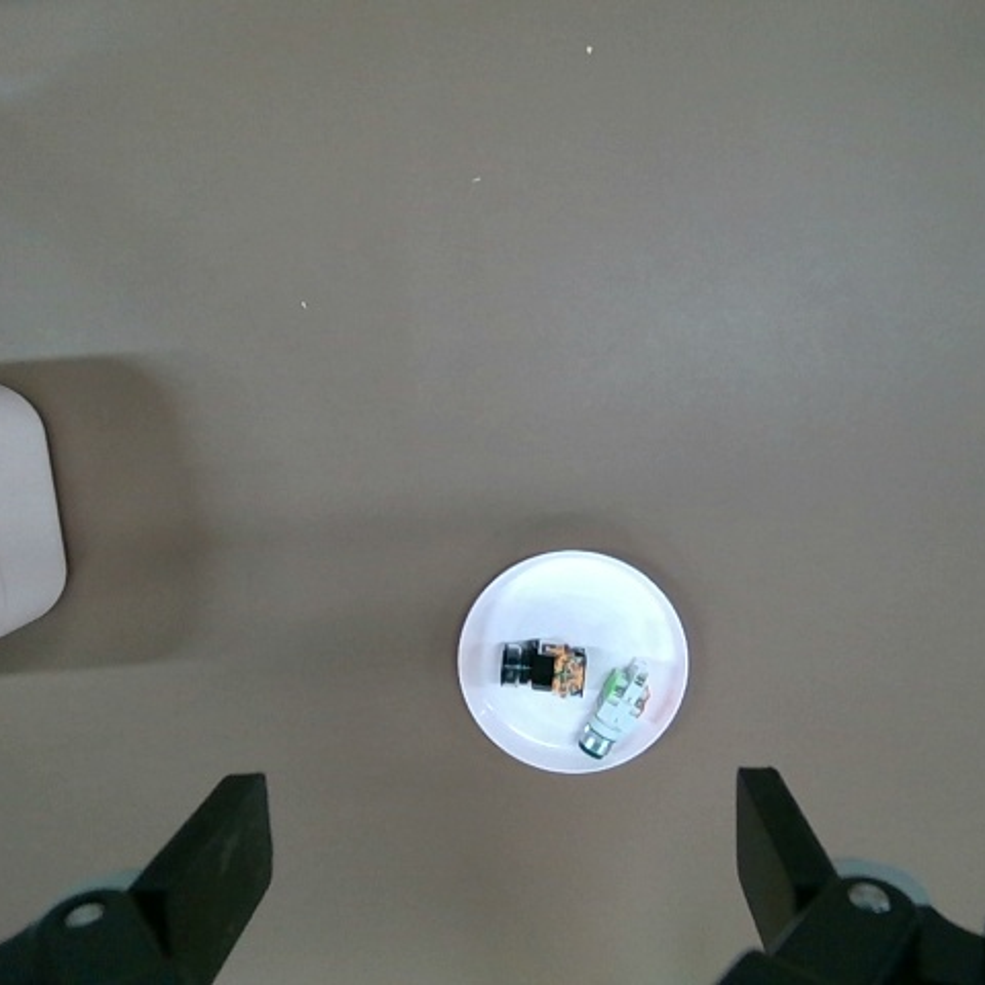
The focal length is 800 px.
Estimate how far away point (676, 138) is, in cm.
60.7
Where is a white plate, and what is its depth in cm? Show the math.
Position in the image: (587, 600)
Opposite edges: (458, 661), (686, 661)
Apparent size = 686 - 458 = 228 px
Physical size ≈ 18.4 cm
Distance = focal length · physical size / apparent size = 800 · 18.4 / 228 = 64.6 cm
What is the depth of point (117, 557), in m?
0.661
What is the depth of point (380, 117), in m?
0.613
